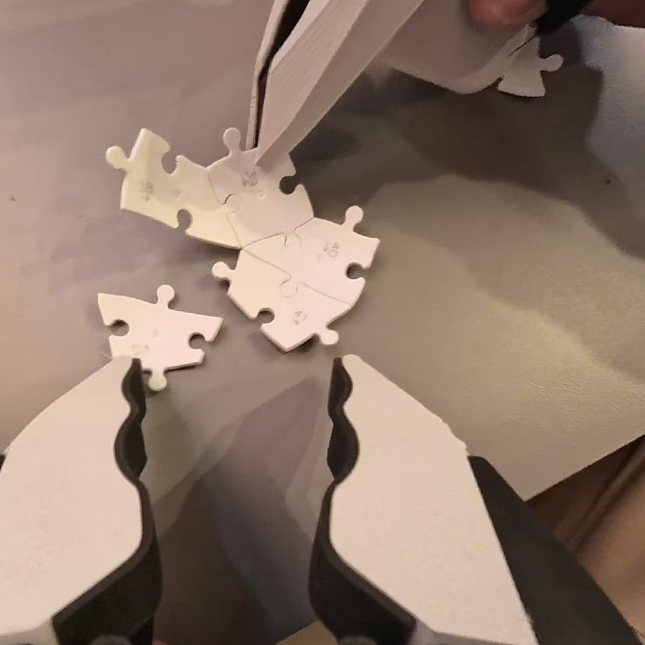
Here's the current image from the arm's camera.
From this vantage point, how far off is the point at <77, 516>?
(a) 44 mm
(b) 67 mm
b
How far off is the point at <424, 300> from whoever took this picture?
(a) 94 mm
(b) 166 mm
b
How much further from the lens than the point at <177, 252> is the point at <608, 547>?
25 mm
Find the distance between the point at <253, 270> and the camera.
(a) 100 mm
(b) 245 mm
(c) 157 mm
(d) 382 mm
c
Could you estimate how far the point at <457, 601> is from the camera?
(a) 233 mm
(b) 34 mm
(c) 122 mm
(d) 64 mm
d
